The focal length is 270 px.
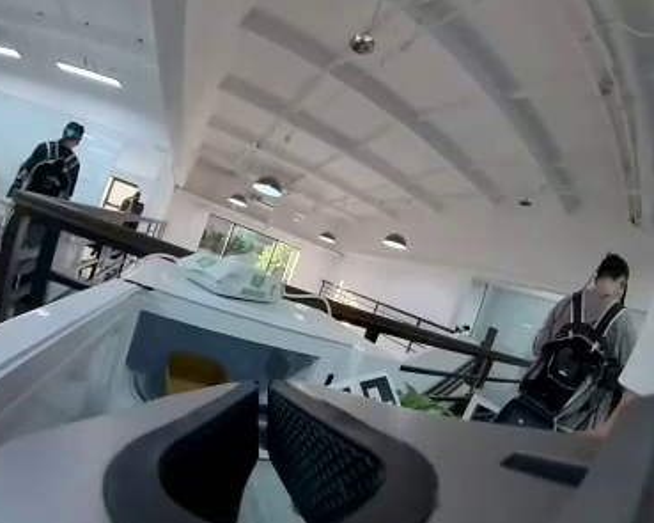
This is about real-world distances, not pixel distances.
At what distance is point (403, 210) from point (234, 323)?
276.28 inches

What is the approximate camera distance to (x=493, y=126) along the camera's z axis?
10.978 ft

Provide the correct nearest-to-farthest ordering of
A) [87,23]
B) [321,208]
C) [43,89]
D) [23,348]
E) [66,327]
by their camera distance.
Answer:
[23,348]
[66,327]
[87,23]
[43,89]
[321,208]

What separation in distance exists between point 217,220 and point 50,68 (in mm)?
4810

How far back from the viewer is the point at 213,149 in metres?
5.519

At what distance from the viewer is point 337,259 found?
704.7cm

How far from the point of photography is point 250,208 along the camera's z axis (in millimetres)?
6090

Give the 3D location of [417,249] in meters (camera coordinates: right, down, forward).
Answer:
(2.126, -0.280, 6.383)

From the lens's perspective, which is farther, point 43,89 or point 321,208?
point 321,208

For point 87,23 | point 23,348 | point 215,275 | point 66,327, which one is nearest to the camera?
point 23,348

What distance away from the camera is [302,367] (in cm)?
45.1

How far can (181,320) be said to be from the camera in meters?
0.309

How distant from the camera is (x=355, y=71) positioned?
318.9 centimetres

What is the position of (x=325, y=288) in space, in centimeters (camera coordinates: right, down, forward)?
(-3.4, 66.1, 671.1)

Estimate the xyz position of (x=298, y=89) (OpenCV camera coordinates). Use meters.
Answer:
(-0.353, -2.788, 3.886)

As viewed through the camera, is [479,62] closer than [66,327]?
No

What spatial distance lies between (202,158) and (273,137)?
190.3 centimetres

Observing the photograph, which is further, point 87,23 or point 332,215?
point 332,215

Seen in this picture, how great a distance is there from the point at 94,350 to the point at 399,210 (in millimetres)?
7218

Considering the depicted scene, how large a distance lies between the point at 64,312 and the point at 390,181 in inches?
236.28

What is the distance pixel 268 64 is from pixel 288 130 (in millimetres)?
1555

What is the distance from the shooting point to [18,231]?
54.5cm

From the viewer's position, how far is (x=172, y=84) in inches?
66.86
